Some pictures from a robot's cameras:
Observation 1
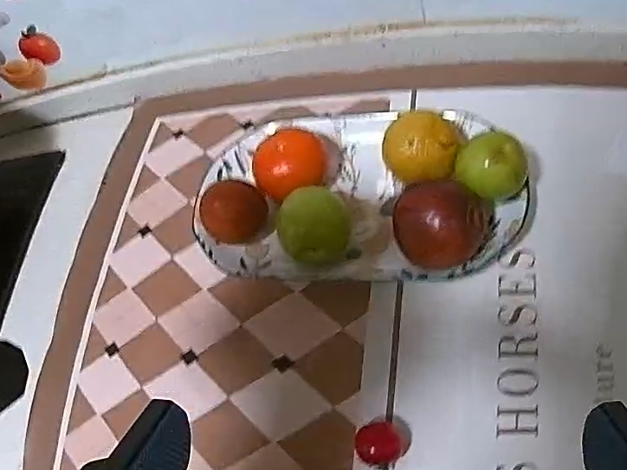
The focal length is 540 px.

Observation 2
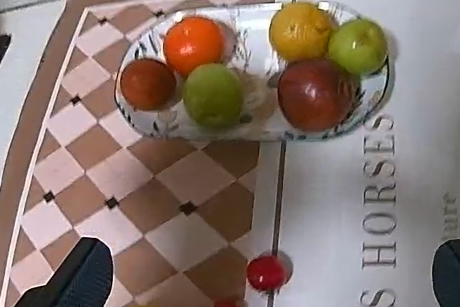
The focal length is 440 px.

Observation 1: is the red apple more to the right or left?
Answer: Right
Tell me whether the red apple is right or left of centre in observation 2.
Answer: Right
